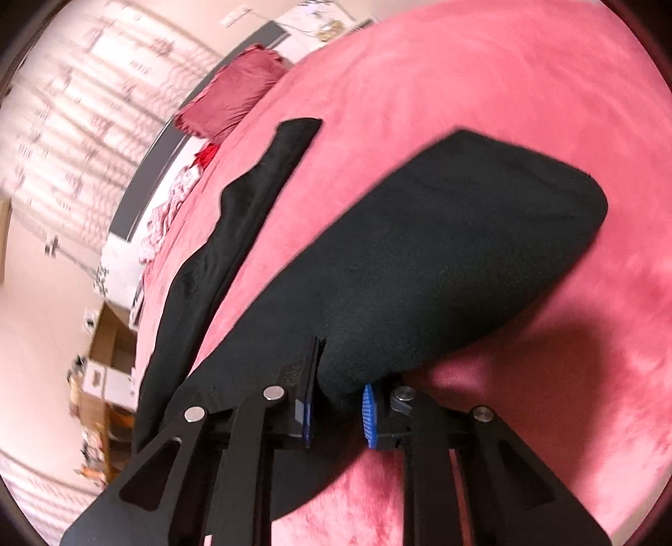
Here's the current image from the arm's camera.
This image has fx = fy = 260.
which one is more distant the pink plush blanket at (483, 84) or pixel (433, 94) -> pixel (433, 94)
Please determine how far apart pixel (253, 190) and pixel (410, 113) are. -> approximately 9.6in
Is the separation between pixel (423, 400) and the camera under 2in? -> nope
